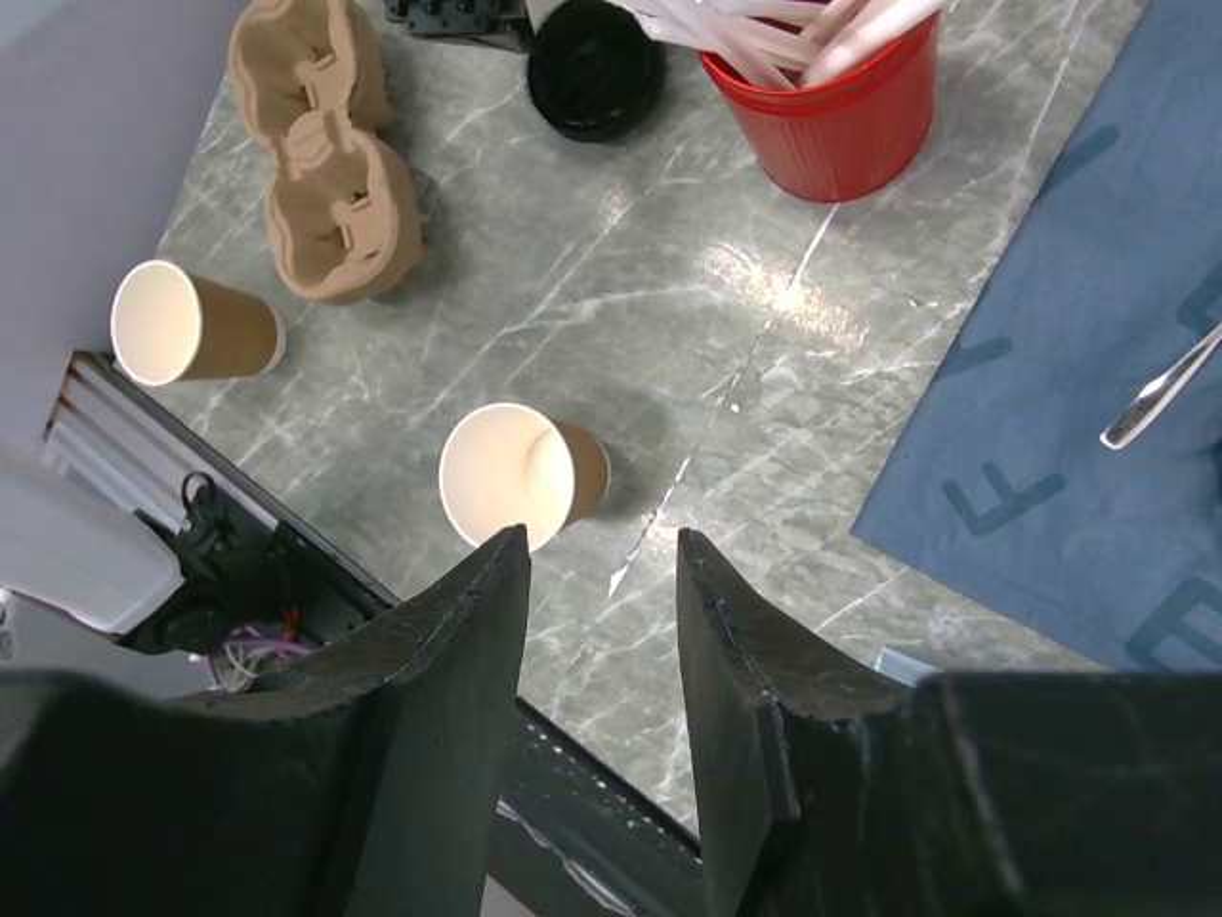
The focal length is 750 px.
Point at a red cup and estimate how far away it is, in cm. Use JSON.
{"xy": [837, 138], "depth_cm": 35.5}
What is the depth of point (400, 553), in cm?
57.1
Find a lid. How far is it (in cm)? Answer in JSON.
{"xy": [596, 75], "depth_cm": 49.1}
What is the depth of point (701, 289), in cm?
48.2
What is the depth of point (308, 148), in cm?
50.5
